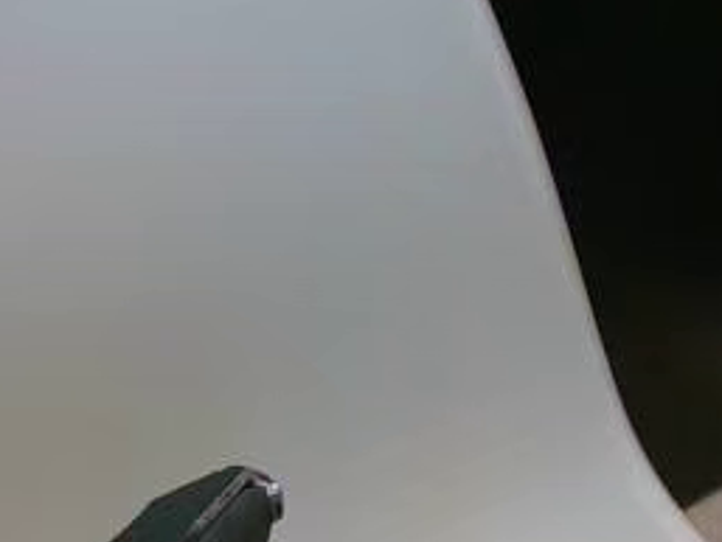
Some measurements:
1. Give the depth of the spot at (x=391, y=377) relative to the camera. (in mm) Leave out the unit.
415
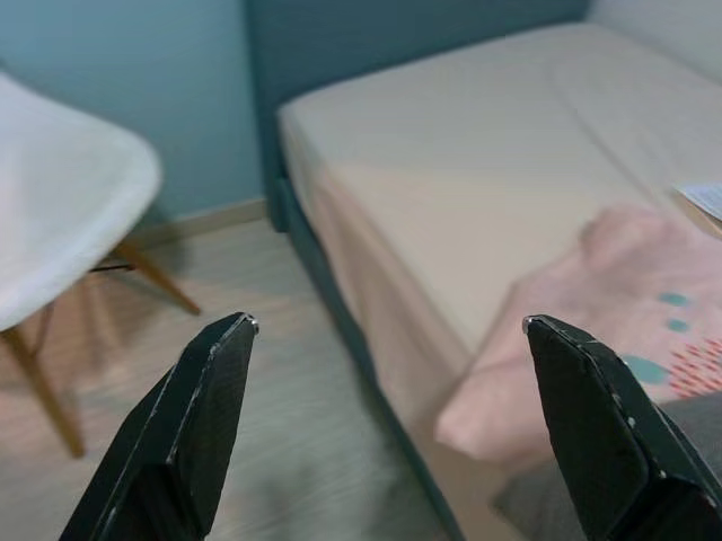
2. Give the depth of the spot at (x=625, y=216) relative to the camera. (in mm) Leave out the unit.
535
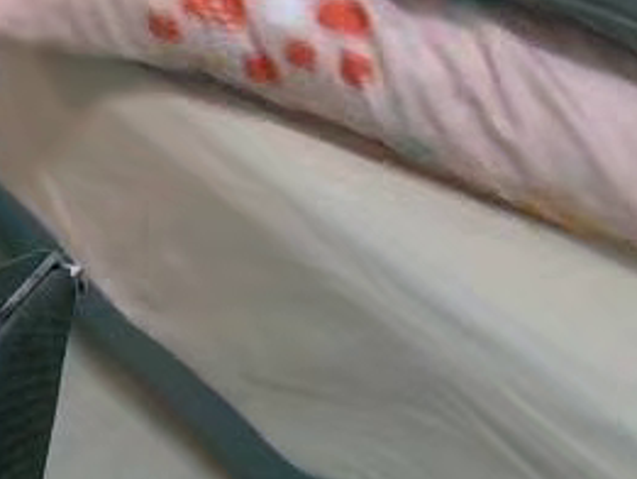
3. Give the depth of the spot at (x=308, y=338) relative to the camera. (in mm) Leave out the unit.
669
